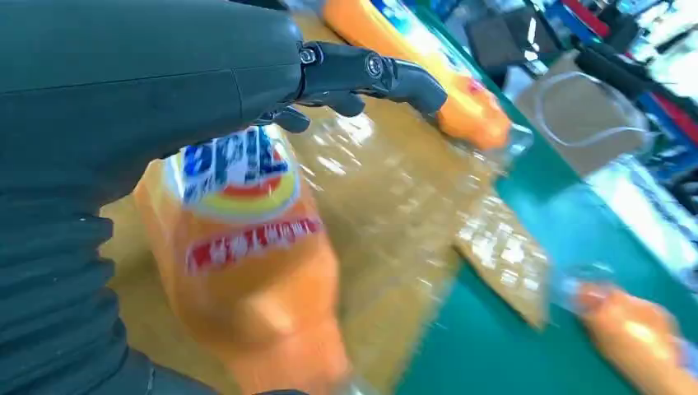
Which of the surface at (491, 165) and the surface at (172, 343) is at the front, depth-wise?
[a] the surface at (172, 343)
[b] the surface at (491, 165)
=> a
From this vantage point, how far off is the surface at (677, 364)?
[a] 17.3 centimeters
[b] 32.1 centimeters
[c] 59.7 centimeters
[d] 9.3 centimeters
=> b
Next, the distance between the surface at (491, 165) and the surface at (146, 285).
[a] 40.0 centimeters
[b] 73.8 centimeters
=> a
Looking at this photo, what's the depth of the surface at (146, 285)?
[a] 18.2 centimeters
[b] 10.5 centimeters
[c] 54.8 centimeters
[d] 31.6 centimeters
=> a
how far the surface at (495, 134) from the surface at (359, 374)
[a] 30.3 centimeters
[b] 55.1 centimeters
=> a
Camera distance of the surface at (452, 138)?
[a] 42.5 centimeters
[b] 24.8 centimeters
=> a
Let me know the depth of the surface at (359, 374).
[a] 22.0 centimeters
[b] 13.7 centimeters
=> a
Let me check the distance from the surface at (172, 343) to the surface at (677, 364).
[a] 29.6 centimeters
[b] 20.7 centimeters
[c] 60.3 centimeters
[d] 42.2 centimeters
=> d
